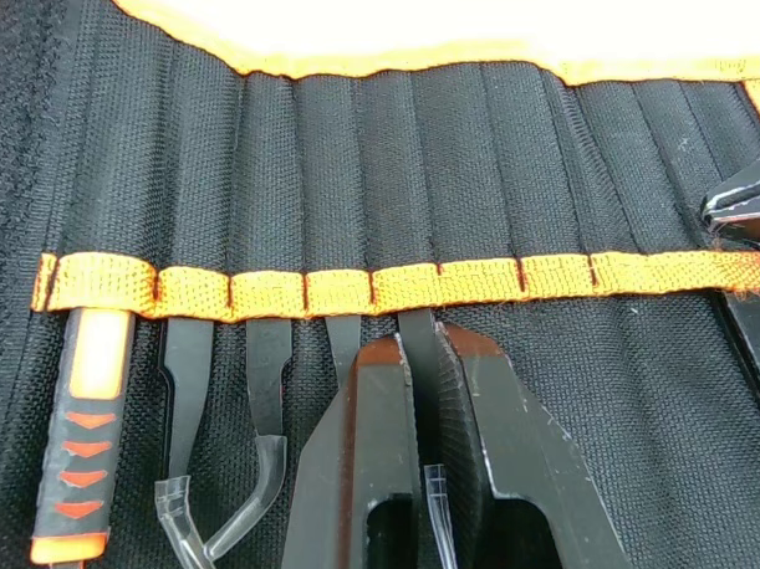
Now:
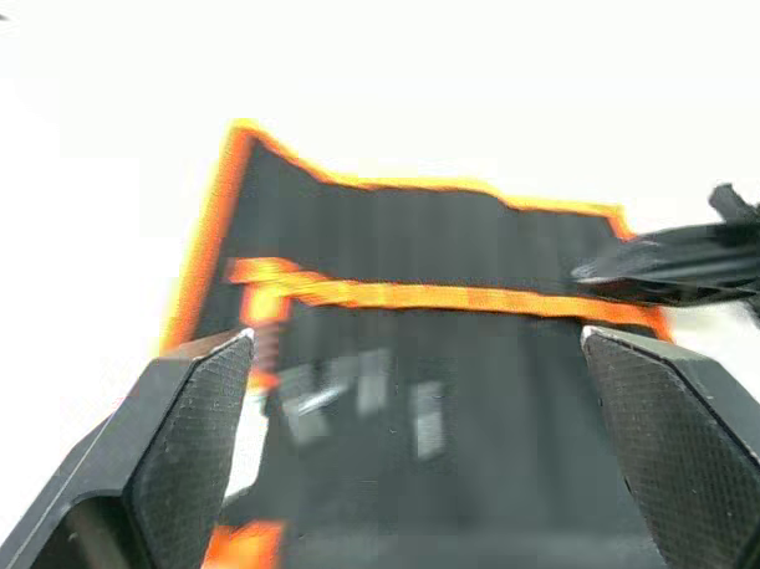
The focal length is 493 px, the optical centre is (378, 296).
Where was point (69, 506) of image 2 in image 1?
on the gripper
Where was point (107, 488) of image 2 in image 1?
on the gripper
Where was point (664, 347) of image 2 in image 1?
on the gripper
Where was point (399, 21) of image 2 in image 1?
out of view
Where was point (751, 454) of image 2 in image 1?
on the gripper
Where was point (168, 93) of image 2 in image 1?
out of view
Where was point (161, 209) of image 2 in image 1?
out of view
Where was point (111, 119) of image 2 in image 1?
out of view
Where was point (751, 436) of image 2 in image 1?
on the gripper
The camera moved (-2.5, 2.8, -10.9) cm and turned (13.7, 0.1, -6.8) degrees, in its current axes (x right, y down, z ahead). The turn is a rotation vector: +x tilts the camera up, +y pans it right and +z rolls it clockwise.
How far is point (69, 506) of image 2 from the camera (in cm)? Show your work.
Same point in image 1: it moves with the camera, so can't triangulate
Depth by eye ≈ 5.5 cm
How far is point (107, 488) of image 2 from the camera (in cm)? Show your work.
Same point in image 1: it moves with the camera, so can't triangulate
Depth by eye ≈ 5.6 cm
